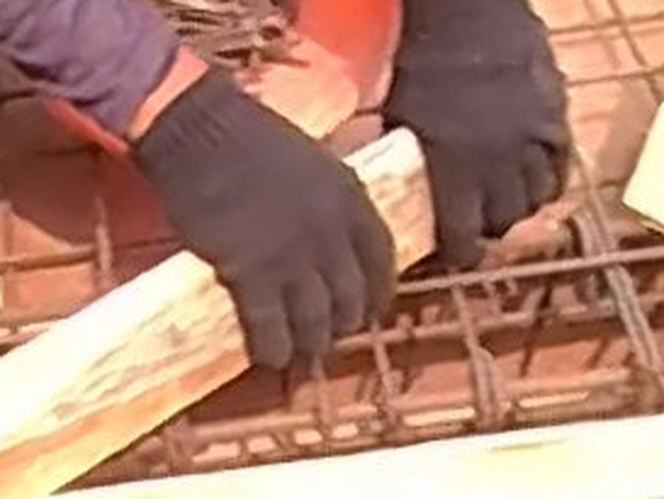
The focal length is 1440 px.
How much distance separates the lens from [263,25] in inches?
39.07

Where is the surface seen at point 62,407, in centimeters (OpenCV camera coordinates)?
(-12.9, 7.6, 67.9)

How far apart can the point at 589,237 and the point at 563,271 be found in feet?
0.097

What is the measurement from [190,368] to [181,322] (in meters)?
0.027

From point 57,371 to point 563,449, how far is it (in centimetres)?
26.4

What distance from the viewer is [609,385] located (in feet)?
2.790

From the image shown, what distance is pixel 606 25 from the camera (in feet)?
3.560

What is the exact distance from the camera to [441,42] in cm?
78.1

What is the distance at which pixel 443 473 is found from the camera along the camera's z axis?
2.446 ft

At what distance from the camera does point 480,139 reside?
2.553ft

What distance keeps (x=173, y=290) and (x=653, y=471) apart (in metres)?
0.264

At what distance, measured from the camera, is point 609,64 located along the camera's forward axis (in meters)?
1.052

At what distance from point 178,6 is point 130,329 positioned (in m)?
0.343

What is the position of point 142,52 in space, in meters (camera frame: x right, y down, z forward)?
(-0.094, -0.097, 0.715)

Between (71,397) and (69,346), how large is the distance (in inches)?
0.98

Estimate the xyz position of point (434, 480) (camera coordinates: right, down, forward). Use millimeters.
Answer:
(53, 120, 743)

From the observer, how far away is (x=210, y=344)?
732mm

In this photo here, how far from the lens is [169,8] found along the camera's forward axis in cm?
97.9
